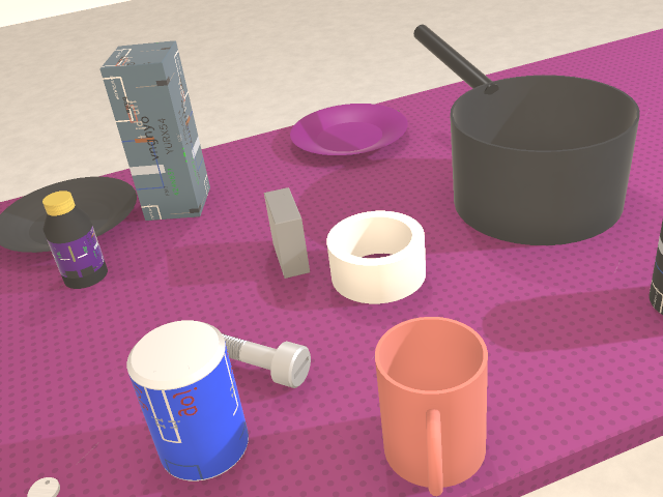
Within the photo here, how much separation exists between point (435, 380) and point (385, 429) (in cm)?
6.8

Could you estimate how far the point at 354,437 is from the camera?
593 millimetres

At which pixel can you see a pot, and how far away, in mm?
(538, 179), 736 mm

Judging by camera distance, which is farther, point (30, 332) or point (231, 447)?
point (30, 332)

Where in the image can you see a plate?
[348,128]

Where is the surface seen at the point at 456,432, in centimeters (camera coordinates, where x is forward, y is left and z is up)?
(51.3, -8.9, -13.0)

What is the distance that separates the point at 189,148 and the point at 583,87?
47.8cm

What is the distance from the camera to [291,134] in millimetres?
1041

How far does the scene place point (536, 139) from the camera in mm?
918

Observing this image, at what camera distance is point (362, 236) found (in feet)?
2.585

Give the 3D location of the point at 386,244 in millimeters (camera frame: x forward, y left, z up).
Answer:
(795, -61, 4)

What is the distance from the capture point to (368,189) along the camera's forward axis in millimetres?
922

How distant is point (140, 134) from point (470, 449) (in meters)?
0.535

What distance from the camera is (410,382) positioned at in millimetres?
586

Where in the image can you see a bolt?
[280, 360]

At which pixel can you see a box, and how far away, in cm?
[157, 128], 84.3 cm

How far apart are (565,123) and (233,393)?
22.11 inches

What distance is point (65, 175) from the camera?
9.086 feet

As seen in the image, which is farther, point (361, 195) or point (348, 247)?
point (361, 195)

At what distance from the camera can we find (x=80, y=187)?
3.223 ft

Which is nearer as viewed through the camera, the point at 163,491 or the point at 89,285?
the point at 163,491
